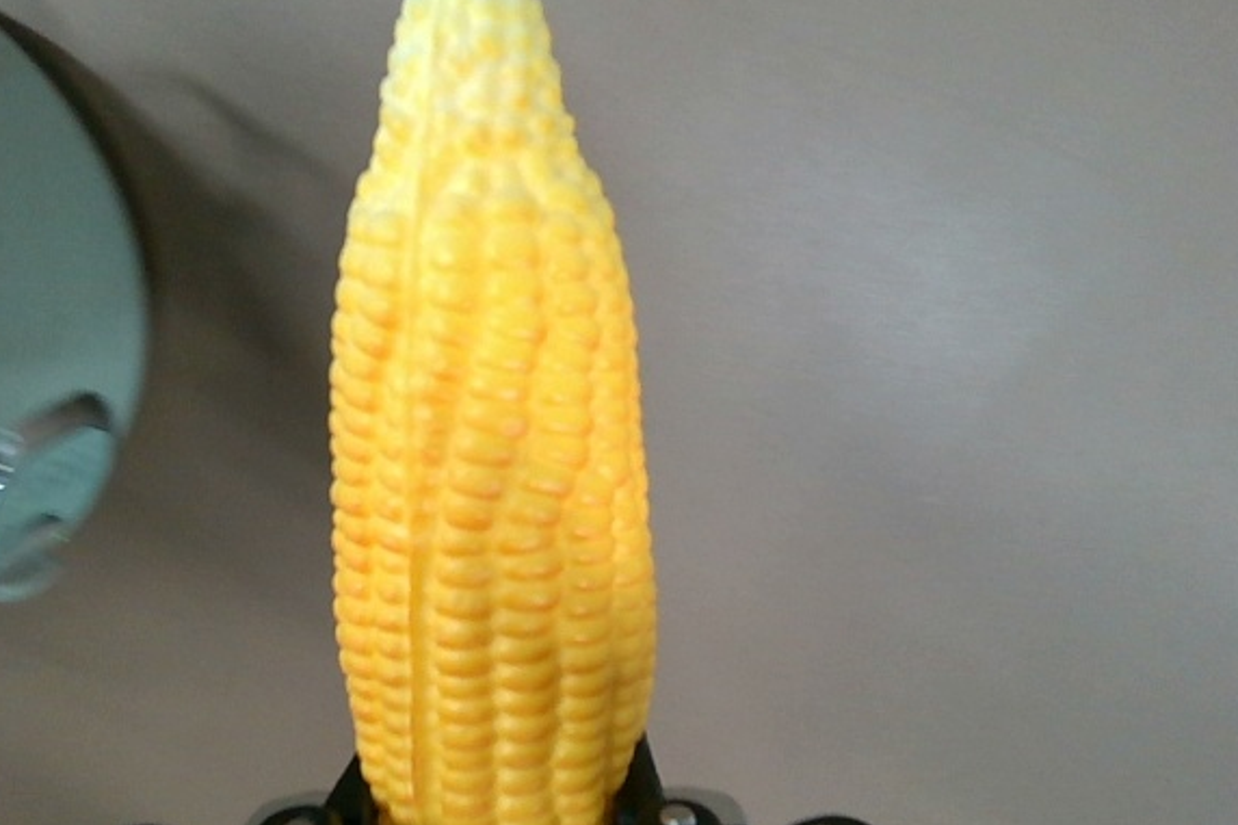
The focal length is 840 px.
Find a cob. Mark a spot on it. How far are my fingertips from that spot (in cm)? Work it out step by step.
Where the fingertips would meet: at (510, 743), depth ≈ 16.4 cm
Cob: at (496, 596), depth ≈ 10.7 cm
Ahead = object depth - fingertip depth = 10.7 - 16.4 = -5.7 cm
Right of the fingertips ≈ 0.2 cm
Down from the fingertips ≈ -4.0 cm
Straight-line distance = sqrt(ahead^2 + right^2 + down^2) = sqrt((-5.7)^2 + 0.2^2 + (-4.0)^2) = 7.0 cm
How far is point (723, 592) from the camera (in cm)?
37.9
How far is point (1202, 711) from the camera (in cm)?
38.3
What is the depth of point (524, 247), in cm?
10.0
